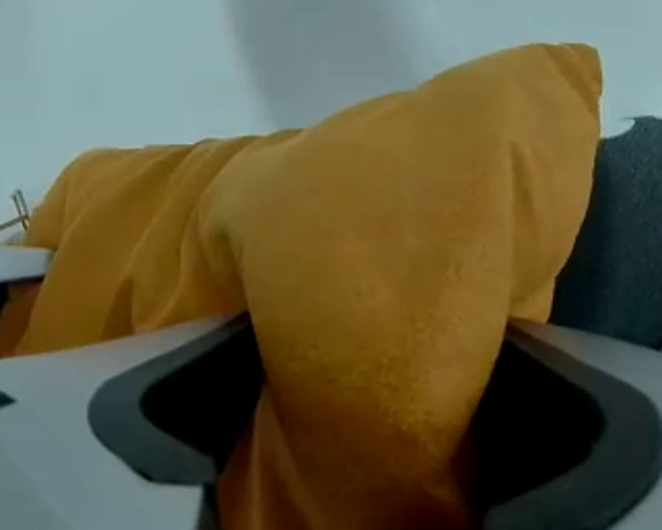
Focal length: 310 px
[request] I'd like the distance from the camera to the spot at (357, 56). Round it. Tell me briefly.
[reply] Looks like 27 cm.
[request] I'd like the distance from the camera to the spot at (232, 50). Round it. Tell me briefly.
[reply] Looks like 34 cm.
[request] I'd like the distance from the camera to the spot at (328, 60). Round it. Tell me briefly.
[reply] Looks like 28 cm.
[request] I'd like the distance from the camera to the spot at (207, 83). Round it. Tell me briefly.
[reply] Looks like 39 cm.
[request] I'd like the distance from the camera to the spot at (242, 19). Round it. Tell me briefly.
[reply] Looks like 31 cm.
